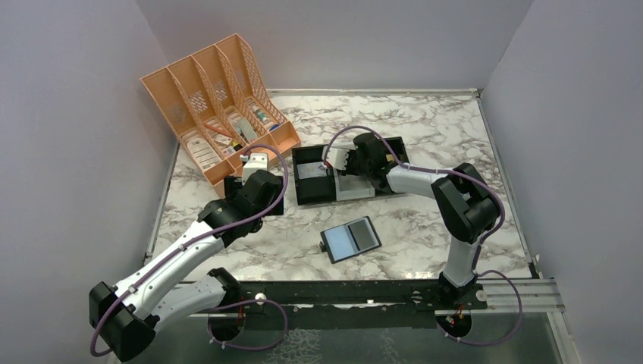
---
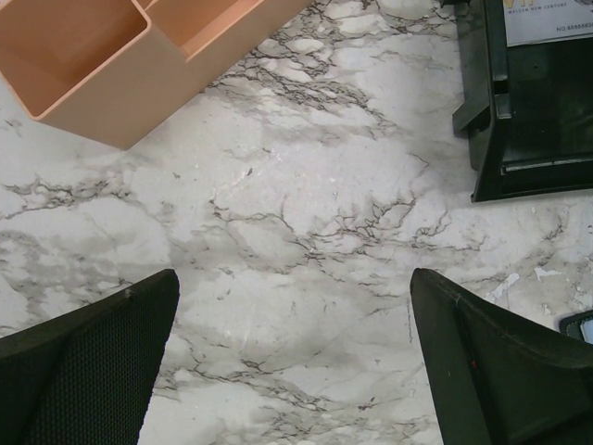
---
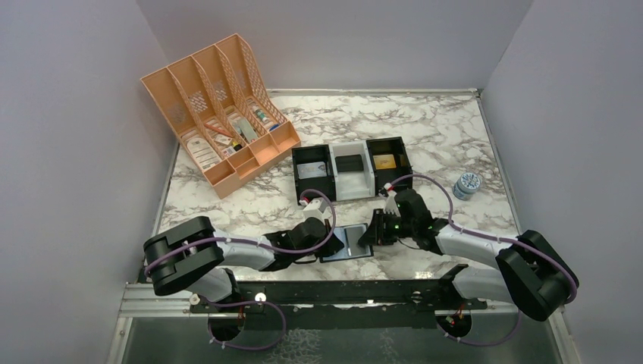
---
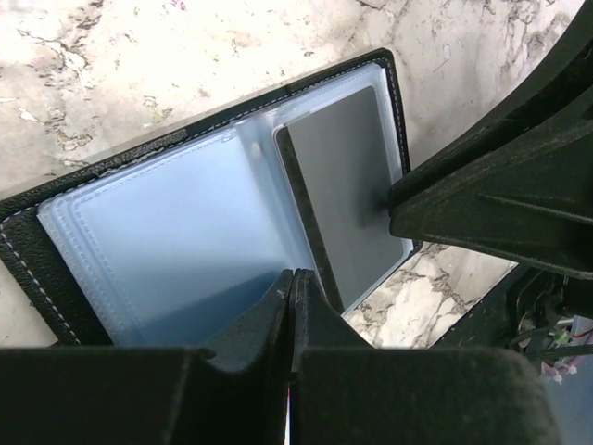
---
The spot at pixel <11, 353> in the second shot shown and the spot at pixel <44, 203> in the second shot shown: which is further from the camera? the spot at pixel <44, 203> in the second shot shown
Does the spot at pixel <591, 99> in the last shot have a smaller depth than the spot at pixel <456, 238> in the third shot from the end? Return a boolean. true
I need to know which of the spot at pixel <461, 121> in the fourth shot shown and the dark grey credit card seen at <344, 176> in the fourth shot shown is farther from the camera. the spot at pixel <461, 121> in the fourth shot shown
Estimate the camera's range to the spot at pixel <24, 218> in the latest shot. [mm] roughly 105 millimeters
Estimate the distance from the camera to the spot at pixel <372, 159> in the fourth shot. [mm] roughly 180 millimeters
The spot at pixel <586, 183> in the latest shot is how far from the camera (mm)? roughly 140 millimeters
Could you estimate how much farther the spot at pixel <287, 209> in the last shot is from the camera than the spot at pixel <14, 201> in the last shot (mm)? roughly 49 millimeters
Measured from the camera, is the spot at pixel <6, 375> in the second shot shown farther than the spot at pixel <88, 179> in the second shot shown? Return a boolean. false
